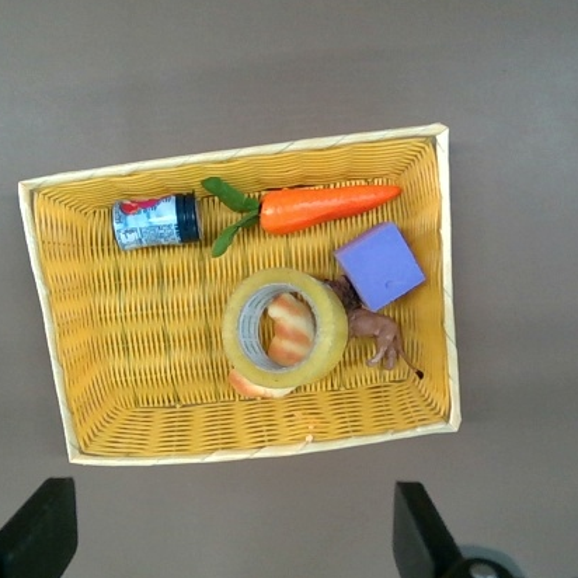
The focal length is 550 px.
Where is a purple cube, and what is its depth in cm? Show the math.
Position in the image: (376, 260)
Edges: (361, 234), (399, 295)
Apparent size = sqrt((399 - 361)**2 + (295 - 234)**2) = 72 px
Real size ~ 6.6 cm
Depth = focal length * real size / apparent size = 550 * 6.6 / 72 = 50.4 cm
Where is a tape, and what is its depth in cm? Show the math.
Position in the image: (242, 344)
Edges: (223, 328), (347, 328)
Apparent size = 347 - 223 = 124 px
Real size ~ 11.5 cm
Depth = focal length * real size / apparent size = 550 * 11.5 / 124 = 51.0 cm
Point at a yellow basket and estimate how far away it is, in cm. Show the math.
Position in the image: (133, 319)
Edges: (47, 331), (450, 277)
Apparent size = sqrt((450 - 47)**2 + (331 - 277)**2) = 407 px
Real size ~ 38.2 cm
Depth = focal length * real size / apparent size = 550 * 38.2 / 407 = 51.6 cm
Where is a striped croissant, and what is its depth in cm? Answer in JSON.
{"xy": [295, 328], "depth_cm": 53.7}
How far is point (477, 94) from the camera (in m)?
0.534
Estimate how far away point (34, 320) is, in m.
0.572
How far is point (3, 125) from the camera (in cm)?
53.9
